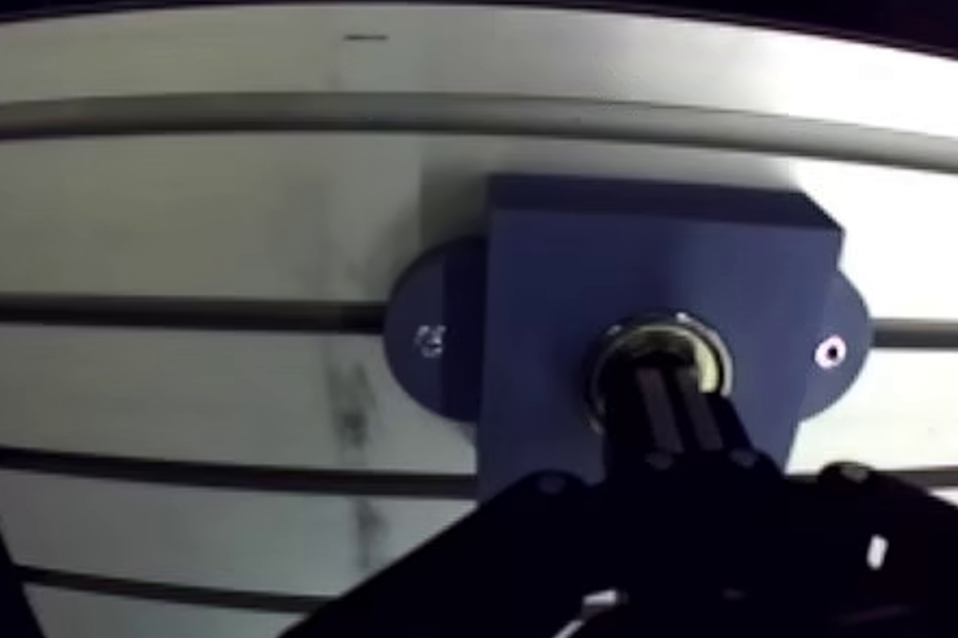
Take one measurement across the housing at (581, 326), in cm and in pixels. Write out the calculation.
Physical span ≈ 11.4 cm
Edges: (385, 348), (859, 296)
Span in the image = √((859 - 385)² + (348 - 296)²) = 477 px
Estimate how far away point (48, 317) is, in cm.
19.6
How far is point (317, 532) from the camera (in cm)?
22.8
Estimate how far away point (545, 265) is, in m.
0.166
